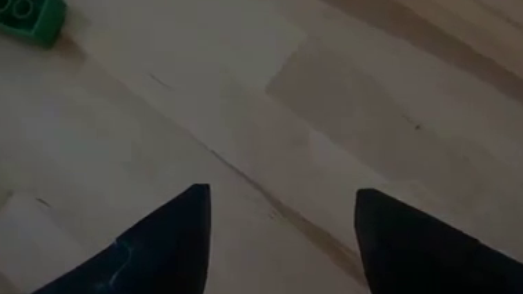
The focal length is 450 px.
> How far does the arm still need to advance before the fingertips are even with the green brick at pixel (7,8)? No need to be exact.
0.18 m.
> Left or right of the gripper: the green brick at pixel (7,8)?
Left.
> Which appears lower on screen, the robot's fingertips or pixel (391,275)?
Pixel (391,275).
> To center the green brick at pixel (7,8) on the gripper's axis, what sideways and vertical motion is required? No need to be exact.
0.16 m left / 0.03 m up.
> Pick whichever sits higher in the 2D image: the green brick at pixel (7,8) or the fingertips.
The green brick at pixel (7,8).
